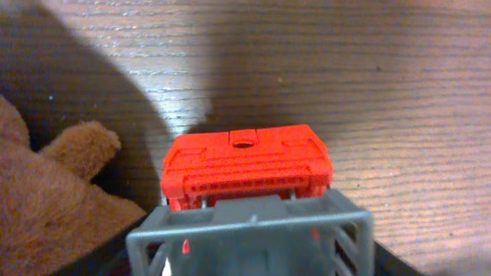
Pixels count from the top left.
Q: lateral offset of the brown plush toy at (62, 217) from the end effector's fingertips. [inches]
left 2.3
